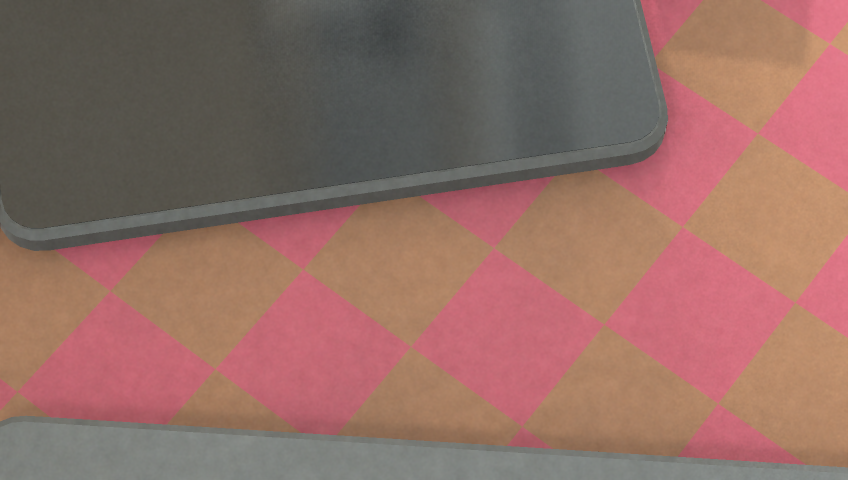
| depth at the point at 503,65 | 46.6 cm |
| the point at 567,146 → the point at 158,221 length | 8.7 cm |
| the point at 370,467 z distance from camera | 42.3 cm |
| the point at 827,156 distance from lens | 46.7 cm |
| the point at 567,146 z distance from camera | 45.8 cm |
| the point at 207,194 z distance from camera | 45.2 cm |
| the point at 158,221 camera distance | 45.1 cm |
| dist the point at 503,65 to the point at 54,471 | 12.9 cm |
